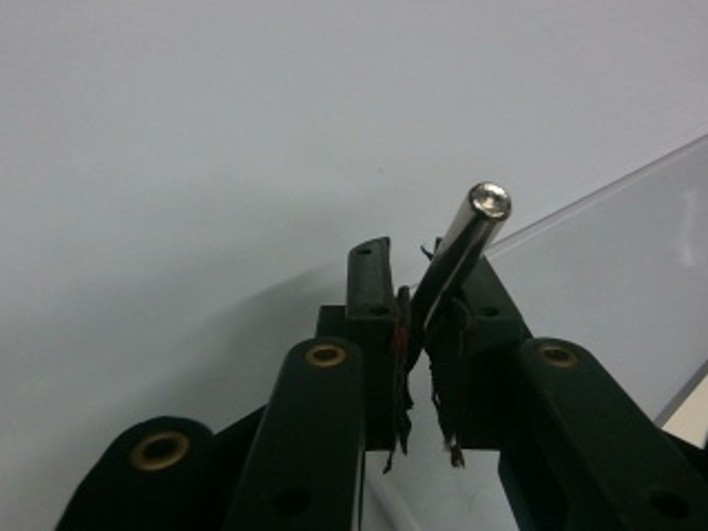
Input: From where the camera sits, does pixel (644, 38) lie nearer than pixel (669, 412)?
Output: No.
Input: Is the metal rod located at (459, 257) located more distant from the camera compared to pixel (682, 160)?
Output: No.
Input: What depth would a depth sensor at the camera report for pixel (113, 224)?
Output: 12.8 cm.
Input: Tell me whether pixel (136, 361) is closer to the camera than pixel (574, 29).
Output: Yes.
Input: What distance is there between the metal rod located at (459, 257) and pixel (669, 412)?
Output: 9.7 cm.
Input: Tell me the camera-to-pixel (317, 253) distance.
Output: 13.5 cm.
